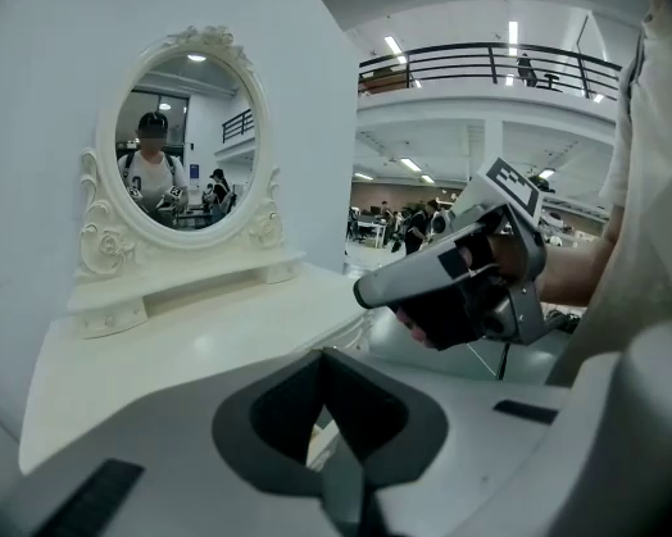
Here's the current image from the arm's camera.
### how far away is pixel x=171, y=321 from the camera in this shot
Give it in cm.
Maybe 38.1 centimetres.

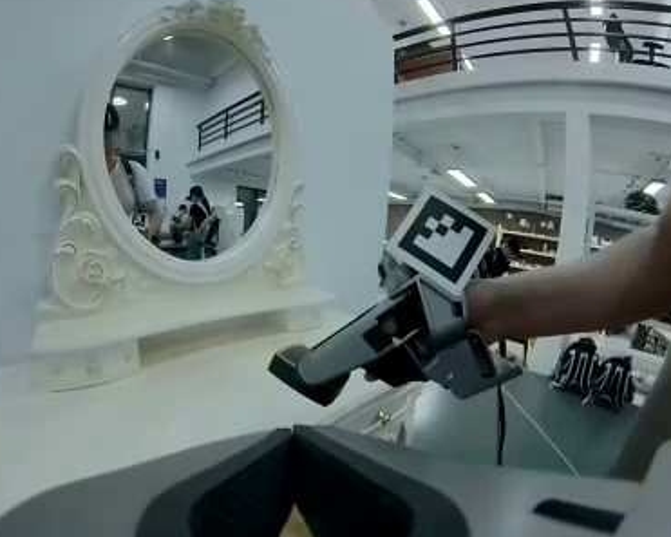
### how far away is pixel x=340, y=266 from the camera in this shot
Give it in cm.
Maybe 104.1 centimetres.

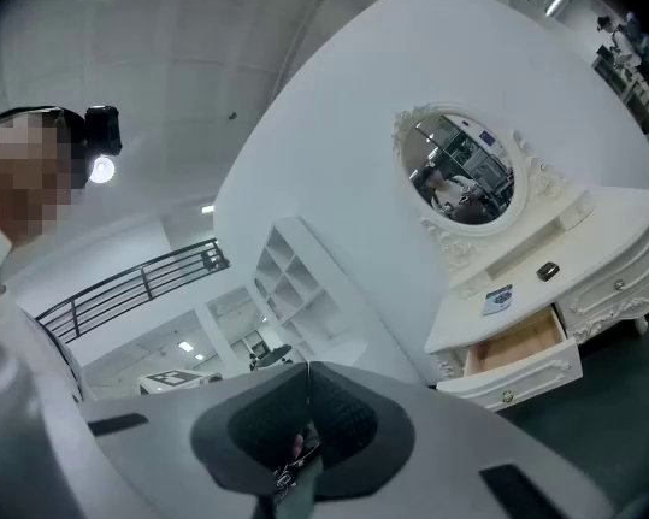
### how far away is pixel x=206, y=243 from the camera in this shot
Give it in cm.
Maybe 326.1 centimetres.

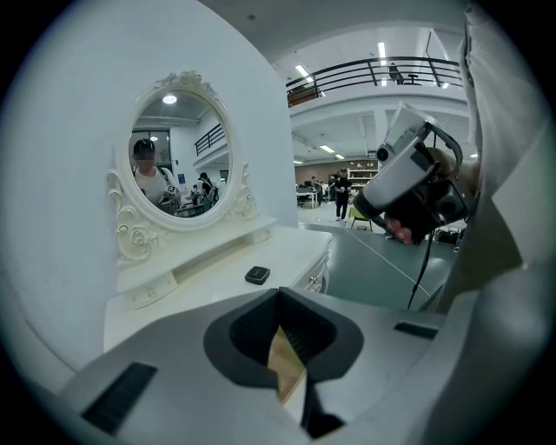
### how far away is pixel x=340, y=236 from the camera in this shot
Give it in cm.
Maybe 227.4 centimetres.

